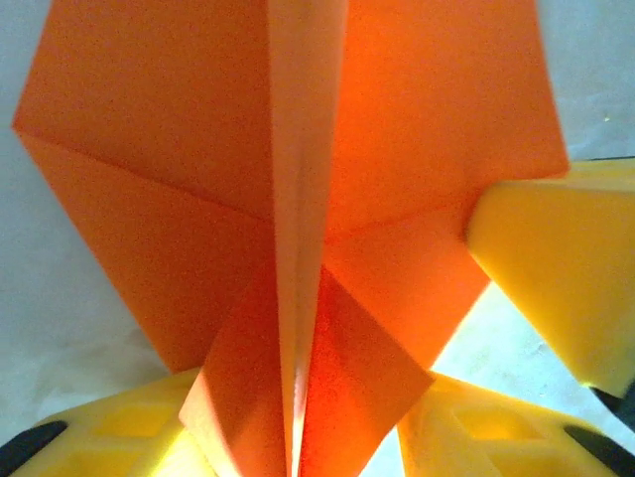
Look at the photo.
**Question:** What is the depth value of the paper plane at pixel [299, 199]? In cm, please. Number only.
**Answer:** 8.5

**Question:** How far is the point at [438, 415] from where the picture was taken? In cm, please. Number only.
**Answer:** 6.6

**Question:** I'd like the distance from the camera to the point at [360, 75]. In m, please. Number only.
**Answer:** 0.082

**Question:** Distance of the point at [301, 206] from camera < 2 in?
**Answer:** no

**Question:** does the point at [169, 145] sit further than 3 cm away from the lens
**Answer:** yes

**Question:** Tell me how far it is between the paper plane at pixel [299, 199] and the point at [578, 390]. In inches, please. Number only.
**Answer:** 5.5

